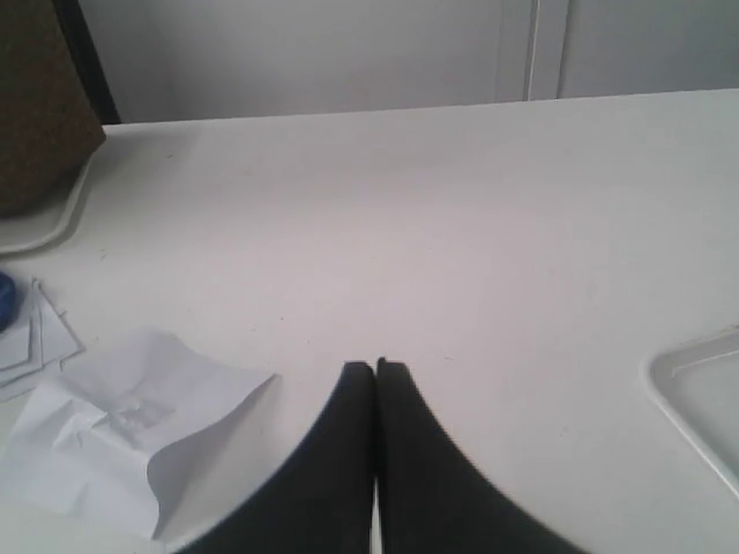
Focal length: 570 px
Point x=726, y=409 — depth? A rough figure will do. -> Point x=726, y=409 is at a depth of 0.32 metres.
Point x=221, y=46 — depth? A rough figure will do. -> Point x=221, y=46 is at a depth of 1.05 metres.
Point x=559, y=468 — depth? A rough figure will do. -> Point x=559, y=468 is at a depth of 0.30 metres.
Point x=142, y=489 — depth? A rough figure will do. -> Point x=142, y=489 is at a depth of 0.28 metres.
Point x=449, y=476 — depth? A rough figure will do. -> Point x=449, y=476 is at a depth of 0.08 metres.
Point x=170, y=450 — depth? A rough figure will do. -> Point x=170, y=450 is at a depth of 0.29 metres.
